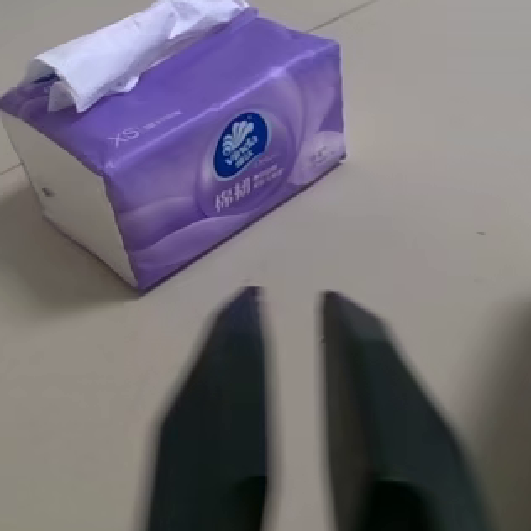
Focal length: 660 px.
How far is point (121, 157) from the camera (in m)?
0.228
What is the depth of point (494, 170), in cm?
28.7
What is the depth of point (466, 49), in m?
0.373
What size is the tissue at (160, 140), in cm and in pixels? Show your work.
Real span ≈ 14.3 cm
Opposite edges: (40, 196), (338, 58)
Apparent span = √((338 − 40)² + (196 − 58)²) = 328 px
